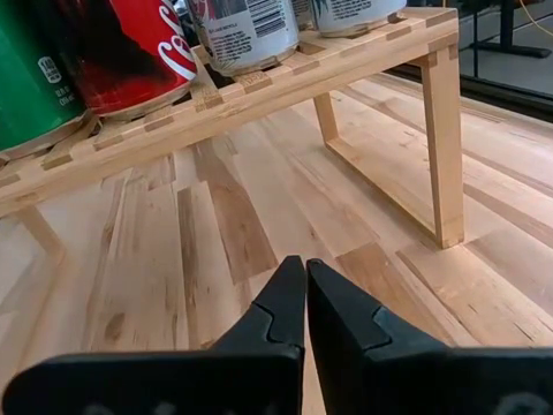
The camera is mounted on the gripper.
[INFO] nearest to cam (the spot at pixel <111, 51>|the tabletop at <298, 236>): spot at pixel <111, 51>
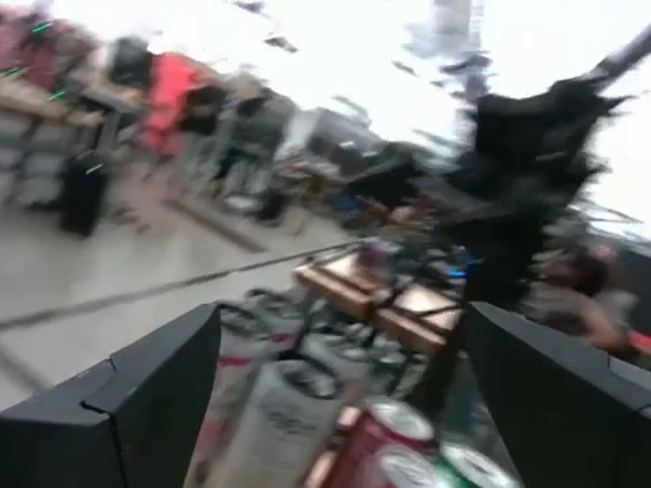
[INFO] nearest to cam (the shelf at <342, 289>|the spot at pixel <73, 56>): shelf at <342, 289>
